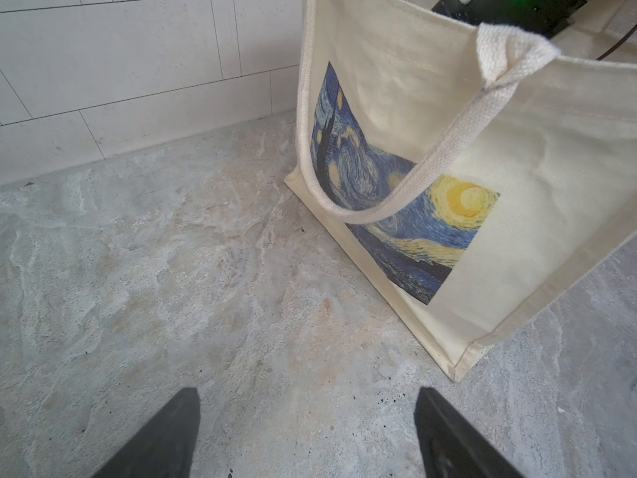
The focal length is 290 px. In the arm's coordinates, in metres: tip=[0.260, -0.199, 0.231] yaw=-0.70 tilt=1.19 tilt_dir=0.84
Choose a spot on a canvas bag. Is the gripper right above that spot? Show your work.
Canvas bag: pixel (573, 146)
Spot straight below the gripper: (291, 463)
Offset right in the image: about 0.141 m
Offset up in the image: about 0.109 m
Image right, in the arm's axes = (cos(yaw), sin(yaw)) = (cos(-0.70), sin(-0.70)) = (0.765, -0.644)
Image up, in the arm's axes = (-sin(yaw), cos(yaw)) = (0.644, 0.765)
Move = offset right * image right + offset up * image up = 0.141 * (0.765, -0.644) + 0.109 * (0.644, 0.765) = (0.178, -0.007) m
Goal = tip + move = (0.260, -0.199) + (0.178, -0.007) = (0.438, -0.206) m
Distance to move = sqrt(0.178^2 + (-0.007)^2) = 0.178 m
Lined up (within 0.02 m)? 0.178 >= 0.02, so no
